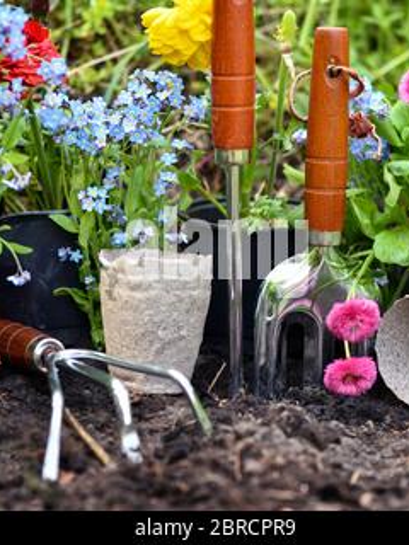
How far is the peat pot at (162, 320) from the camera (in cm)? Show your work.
Edge pixels: (155, 248), (155, 394)
True size ≈ 9.8 cm
Size in the image = 394 - 248 = 146 px
Focal length ≈ 2560 px
Distance = focal length · true size / size in the image = 2560 · 9.8 / 146 = 171.8 cm
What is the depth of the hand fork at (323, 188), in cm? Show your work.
Edge pixels: (347, 29), (268, 394)
True size ≈ 25.5 cm
Size in the image = √((347 - 268)² + (394 - 29)²) = 373 px
Distance = focal length · true size / size in the image = 2560 · 25.5 / 373 = 175.0 cm
